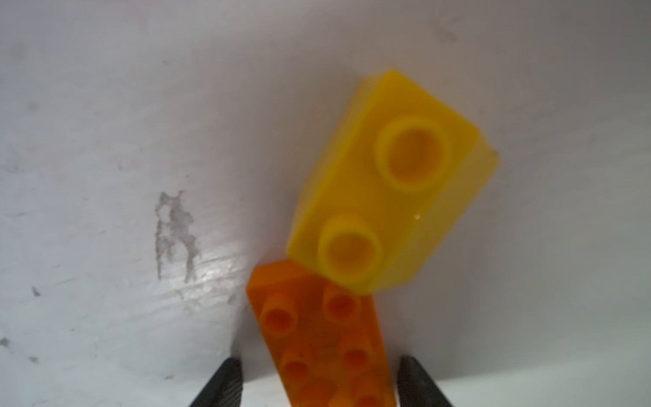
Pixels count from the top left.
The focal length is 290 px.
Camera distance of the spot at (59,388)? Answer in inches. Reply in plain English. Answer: 3.9 inches or so.
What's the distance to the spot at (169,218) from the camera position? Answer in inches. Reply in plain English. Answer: 3.1 inches or so.
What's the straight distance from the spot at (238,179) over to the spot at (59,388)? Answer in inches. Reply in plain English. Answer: It comes to 4.0 inches.
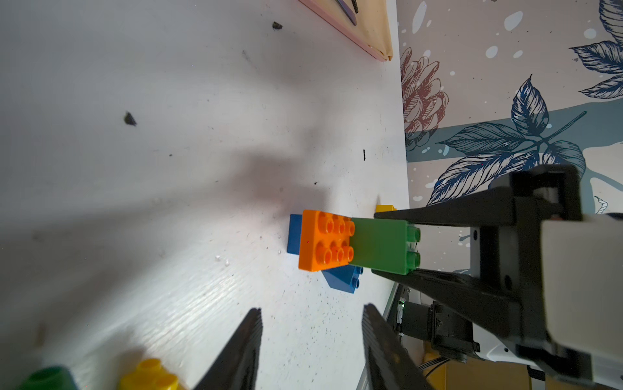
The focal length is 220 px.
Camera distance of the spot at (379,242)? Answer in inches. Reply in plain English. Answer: 5.7 inches or so.
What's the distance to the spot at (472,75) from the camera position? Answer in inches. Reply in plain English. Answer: 22.1 inches or so.
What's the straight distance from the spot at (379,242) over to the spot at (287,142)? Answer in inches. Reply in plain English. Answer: It comes to 4.2 inches.
